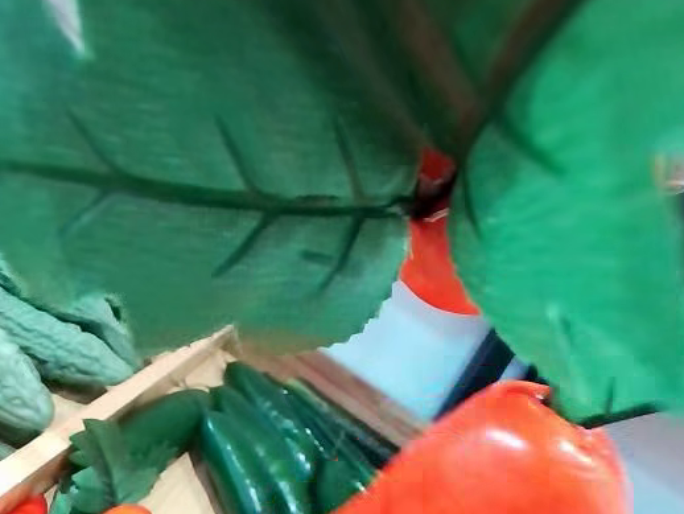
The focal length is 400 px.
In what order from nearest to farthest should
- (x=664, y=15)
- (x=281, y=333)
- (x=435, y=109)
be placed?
(x=664, y=15) → (x=435, y=109) → (x=281, y=333)

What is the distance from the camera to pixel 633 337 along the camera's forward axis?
0.057 metres

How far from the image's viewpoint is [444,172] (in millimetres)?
65

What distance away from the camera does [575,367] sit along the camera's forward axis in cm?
6.9

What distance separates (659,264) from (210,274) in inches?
2.66

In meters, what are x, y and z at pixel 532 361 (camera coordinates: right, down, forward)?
(0.038, 0.021, 0.078)

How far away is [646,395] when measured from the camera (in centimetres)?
6.6

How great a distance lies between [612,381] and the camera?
0.216 ft

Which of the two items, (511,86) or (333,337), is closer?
(511,86)

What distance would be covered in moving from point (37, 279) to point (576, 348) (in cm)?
9.4

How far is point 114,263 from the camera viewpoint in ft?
0.229

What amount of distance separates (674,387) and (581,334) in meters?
0.016

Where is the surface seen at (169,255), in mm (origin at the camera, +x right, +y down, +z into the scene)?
(-28, 0, 65)

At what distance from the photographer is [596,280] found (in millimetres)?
54

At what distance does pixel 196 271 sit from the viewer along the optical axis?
0.072 m
